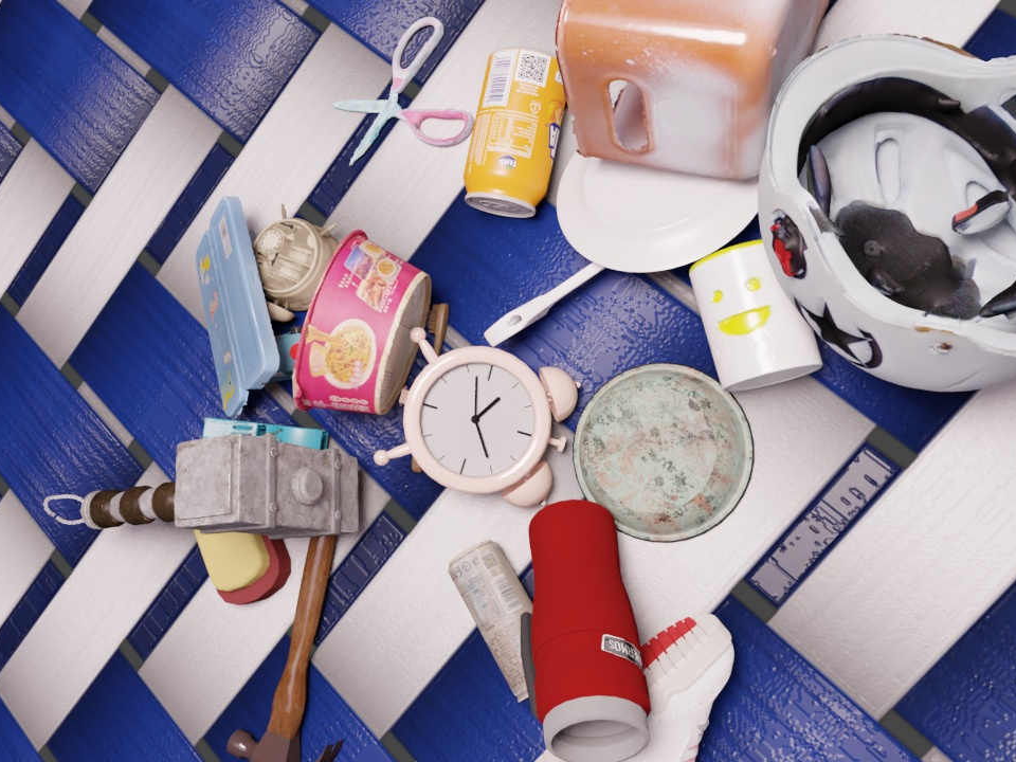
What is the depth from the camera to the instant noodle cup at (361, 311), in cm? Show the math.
Edges: (365, 233), (301, 410)
Physical size parallel to the image plane ≈ 17.5 cm
Size in pixels = √((365 − 301)² + (410 − 233)²) = 188 px
Focal length ≈ 970 px
Distance from the camera = focal length × physical size / size in pixels = 970 × 17.5 / 188 = 90.3 cm
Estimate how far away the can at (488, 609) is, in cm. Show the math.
Edges: (456, 555), (531, 696)
Physical size parallel to the image plane ≈ 14.2 cm
Size in pixels = √((531 − 456)² + (696 − 555)²) = 160 px
Distance from the camera = focal length × physical size / size in pixels = 970 × 14.2 / 160 = 86.1 cm
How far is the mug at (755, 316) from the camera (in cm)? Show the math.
Edges: (734, 244), (775, 384)
Physical size parallel to the image plane ≈ 11.9 cm
Size in pixels = √((775 − 734)² + (384 − 244)²) = 146 px
Distance from the camera = focal length × physical size / size in pixels = 970 × 11.9 / 146 = 79.1 cm
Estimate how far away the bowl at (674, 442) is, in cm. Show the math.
Edges: (573, 452), (754, 452)
Physical size parallel to the image plane ≈ 15.6 cm
Size in pixels = 754 − 573 = 181 px
Distance from the camera = focal length × physical size / size in pixels = 970 × 15.6 / 181 = 83.6 cm
